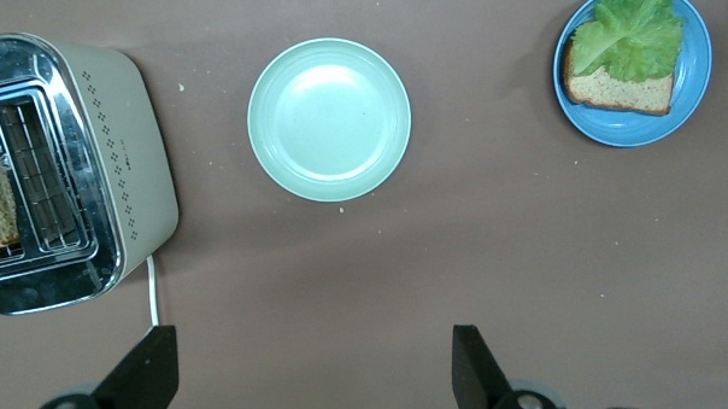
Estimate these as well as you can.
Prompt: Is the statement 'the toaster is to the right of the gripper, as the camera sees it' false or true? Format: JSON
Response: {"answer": "false"}

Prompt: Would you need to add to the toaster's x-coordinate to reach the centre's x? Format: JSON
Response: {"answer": "yes"}

